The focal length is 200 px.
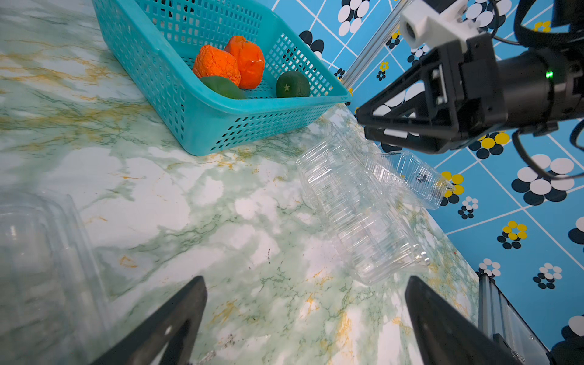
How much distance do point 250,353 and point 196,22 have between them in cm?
42.2

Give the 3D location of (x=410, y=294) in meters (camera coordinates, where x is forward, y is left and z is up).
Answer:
(0.092, -0.049, -0.052)

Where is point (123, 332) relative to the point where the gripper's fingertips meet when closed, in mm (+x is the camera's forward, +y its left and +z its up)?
(37, 115, -47)

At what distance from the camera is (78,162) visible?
17.0 centimetres

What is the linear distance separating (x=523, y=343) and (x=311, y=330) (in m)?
0.577

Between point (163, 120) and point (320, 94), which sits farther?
point (320, 94)

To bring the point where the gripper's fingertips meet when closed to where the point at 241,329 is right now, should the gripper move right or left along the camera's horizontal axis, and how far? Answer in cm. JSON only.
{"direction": "left", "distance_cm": 5.1}

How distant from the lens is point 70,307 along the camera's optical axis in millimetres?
126

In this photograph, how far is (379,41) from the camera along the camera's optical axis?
0.727m

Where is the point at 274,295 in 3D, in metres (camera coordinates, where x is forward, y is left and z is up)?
(0.203, 0.027, -0.115)

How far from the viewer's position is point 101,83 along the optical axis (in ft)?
0.737

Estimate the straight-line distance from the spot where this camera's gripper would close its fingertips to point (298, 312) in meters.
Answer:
0.139

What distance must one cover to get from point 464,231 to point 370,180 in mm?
374

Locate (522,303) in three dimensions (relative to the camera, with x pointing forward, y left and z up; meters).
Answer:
(0.551, -0.593, -0.337)

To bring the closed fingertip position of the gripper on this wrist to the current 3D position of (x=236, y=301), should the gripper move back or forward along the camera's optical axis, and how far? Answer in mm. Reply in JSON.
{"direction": "forward", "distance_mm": 85}

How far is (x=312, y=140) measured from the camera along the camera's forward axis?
17.57 inches

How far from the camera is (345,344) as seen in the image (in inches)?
8.48

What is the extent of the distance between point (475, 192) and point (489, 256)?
173mm

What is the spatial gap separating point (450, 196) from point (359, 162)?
1.130 feet

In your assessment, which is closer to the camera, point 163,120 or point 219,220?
point 219,220

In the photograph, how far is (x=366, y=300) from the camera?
269 millimetres

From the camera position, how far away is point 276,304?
0.654 ft

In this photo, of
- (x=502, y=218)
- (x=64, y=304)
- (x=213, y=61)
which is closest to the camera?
(x=64, y=304)

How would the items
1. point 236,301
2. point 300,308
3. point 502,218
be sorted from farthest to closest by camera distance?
point 502,218 → point 300,308 → point 236,301

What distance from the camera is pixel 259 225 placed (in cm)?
24.0

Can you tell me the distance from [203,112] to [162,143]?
0.279ft

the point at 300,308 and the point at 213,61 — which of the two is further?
the point at 213,61
